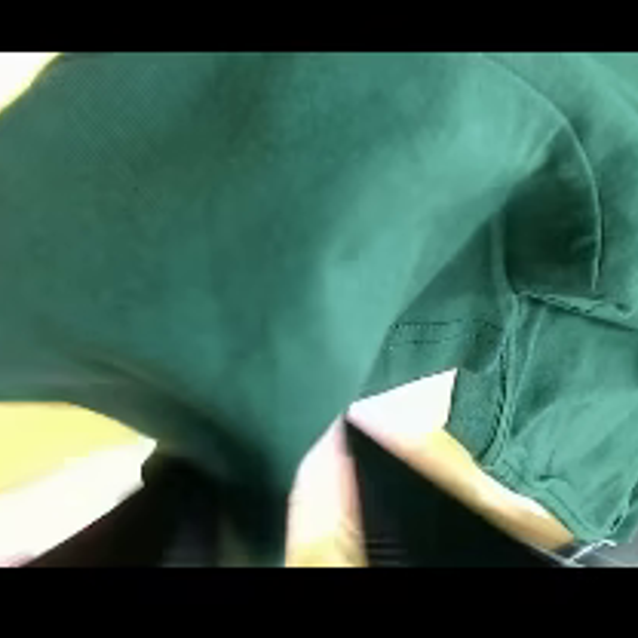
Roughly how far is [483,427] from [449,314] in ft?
0.193

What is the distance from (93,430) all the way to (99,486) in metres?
0.018

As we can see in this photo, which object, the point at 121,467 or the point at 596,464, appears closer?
the point at 121,467

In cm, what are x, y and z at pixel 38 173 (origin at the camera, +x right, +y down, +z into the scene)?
(-5.3, -2.8, 13.8)

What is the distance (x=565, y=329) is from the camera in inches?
11.36

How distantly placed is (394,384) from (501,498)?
0.369 ft

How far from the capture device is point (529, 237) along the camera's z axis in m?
0.236

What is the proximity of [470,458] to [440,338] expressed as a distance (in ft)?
0.231

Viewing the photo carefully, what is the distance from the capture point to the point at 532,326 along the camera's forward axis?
27.2 centimetres

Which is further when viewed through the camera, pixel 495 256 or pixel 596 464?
pixel 596 464

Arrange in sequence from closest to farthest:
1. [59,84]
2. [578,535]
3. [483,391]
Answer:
1. [59,84]
2. [483,391]
3. [578,535]

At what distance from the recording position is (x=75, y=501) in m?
0.189

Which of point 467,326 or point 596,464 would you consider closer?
point 467,326

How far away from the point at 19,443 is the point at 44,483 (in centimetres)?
1.5

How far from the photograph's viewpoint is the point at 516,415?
28.3 centimetres

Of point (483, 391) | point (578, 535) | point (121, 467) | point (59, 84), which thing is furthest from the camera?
point (578, 535)

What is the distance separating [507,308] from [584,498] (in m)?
0.160

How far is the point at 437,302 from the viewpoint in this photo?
0.757 feet

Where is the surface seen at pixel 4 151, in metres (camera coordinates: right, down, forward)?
(-0.060, -0.032, 0.138)

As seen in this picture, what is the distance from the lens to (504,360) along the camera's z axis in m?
0.262

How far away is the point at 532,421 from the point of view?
0.954 feet

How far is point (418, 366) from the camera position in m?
0.240

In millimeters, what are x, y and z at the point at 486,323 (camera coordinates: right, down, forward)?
(54, 1, 242)
